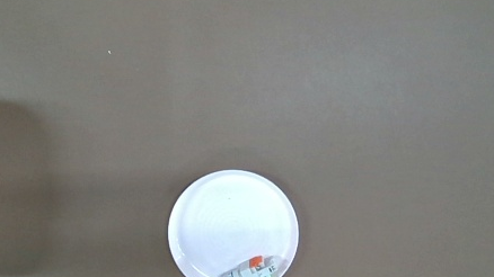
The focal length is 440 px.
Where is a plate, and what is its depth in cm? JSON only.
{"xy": [234, 215], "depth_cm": 62.8}
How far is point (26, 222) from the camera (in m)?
0.637
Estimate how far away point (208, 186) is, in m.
0.620
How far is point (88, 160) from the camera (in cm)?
62.4
